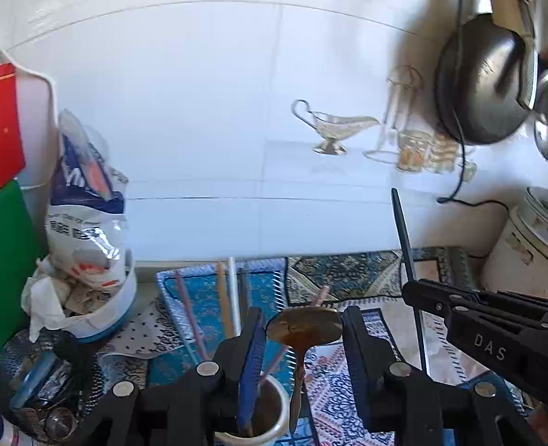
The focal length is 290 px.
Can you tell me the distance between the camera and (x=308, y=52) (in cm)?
33.9

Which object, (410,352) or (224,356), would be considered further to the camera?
(410,352)

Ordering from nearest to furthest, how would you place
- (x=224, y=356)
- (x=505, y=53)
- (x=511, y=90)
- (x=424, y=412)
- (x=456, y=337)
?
(x=424, y=412) < (x=224, y=356) < (x=456, y=337) < (x=505, y=53) < (x=511, y=90)

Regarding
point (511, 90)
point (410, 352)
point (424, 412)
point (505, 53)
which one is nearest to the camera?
point (424, 412)

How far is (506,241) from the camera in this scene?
450 millimetres

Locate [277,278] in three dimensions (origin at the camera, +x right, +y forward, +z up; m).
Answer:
(0.005, 0.533, -0.104)

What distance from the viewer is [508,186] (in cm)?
48.3

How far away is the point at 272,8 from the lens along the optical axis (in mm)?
300

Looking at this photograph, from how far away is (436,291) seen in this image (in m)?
0.159

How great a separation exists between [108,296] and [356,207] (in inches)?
16.96

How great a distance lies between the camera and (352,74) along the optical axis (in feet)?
1.182

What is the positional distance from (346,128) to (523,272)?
442 mm

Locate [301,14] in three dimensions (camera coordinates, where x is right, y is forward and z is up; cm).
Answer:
(2.8, 30.8, 27.8)

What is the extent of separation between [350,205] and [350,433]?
0.365 meters

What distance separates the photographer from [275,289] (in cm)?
52.8

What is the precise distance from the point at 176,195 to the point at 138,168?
0.247ft

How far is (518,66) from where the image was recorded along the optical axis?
0.256m

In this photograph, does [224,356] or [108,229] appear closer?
[224,356]

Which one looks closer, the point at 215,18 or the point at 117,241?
the point at 215,18

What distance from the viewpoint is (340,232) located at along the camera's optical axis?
1.680 ft

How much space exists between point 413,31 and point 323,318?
426mm

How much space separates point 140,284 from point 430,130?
0.587 m

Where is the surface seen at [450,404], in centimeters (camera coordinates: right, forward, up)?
(4.9, 5.8, -5.1)
